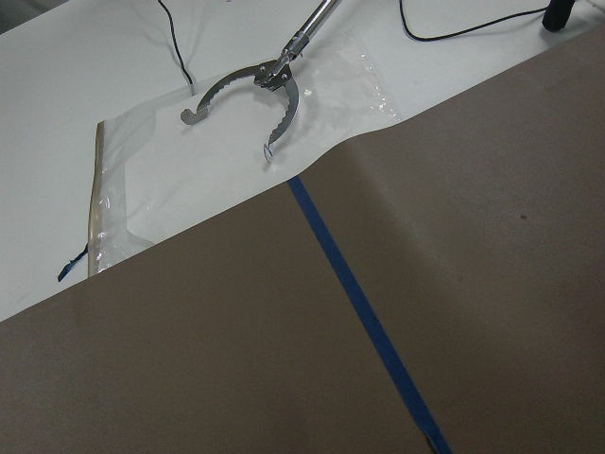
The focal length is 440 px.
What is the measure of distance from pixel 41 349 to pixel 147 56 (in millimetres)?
483

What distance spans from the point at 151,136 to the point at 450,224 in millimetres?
411

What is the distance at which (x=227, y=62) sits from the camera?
60.7cm

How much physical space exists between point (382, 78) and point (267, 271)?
12.74 inches

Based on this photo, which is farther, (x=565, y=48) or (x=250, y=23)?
(x=250, y=23)

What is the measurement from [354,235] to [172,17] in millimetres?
569

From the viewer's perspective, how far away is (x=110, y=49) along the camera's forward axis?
0.691 metres

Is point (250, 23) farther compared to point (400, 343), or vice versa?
point (250, 23)

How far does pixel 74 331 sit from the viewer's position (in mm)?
326

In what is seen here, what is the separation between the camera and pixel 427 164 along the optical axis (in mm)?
324

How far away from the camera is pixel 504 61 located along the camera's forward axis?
0.495 meters

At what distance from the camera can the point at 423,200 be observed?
0.310 meters

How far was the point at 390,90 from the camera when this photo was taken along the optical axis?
1.684ft

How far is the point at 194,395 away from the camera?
0.281 meters

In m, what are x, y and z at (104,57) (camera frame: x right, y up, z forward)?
(-0.309, 0.269, 0.684)

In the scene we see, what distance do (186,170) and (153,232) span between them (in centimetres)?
8.5

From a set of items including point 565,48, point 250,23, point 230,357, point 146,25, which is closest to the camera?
point 230,357

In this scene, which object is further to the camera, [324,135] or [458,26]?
[458,26]

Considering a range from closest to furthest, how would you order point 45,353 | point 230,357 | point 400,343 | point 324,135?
point 400,343
point 230,357
point 45,353
point 324,135

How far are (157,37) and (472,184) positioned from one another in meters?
0.569

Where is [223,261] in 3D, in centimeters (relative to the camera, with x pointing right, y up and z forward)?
(-5.9, -2.4, 32.5)

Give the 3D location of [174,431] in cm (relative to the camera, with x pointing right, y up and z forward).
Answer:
(-8.0, -12.6, 27.3)

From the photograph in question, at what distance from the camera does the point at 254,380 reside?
0.277 m
